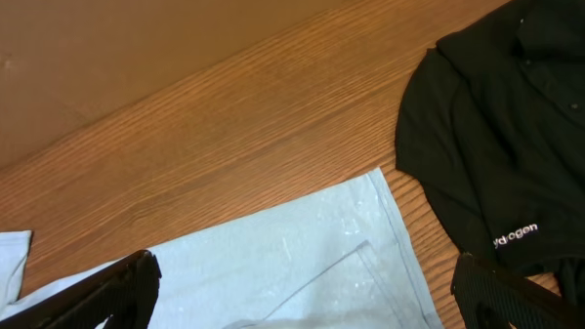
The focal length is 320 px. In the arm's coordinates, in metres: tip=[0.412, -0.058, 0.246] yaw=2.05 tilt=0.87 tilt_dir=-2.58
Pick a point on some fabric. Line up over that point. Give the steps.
Fabric: at (307, 265)
Spot straight below the gripper: (329, 290)
Offset right in the image ~ -0.022 m
Offset up in the image ~ 0.024 m
Image right, in the arm's axes = (cos(yaw), sin(yaw)) = (cos(2.05), sin(2.05)) = (-0.461, 0.887)
Image up, in the arm's axes = (-sin(yaw), cos(yaw)) = (-0.887, -0.461)
Move = offset right * image right + offset up * image up = -0.022 * (-0.461, 0.887) + 0.024 * (-0.887, -0.461) = (-0.011, -0.031) m
Goal = tip + move = (0.412, -0.058) + (-0.011, -0.031) = (0.401, -0.089) m
Length of the move = sqrt((-0.011)**2 + (-0.031)**2) = 0.033 m
Already lined up (within 0.02 m)? 0.033 >= 0.02, so no
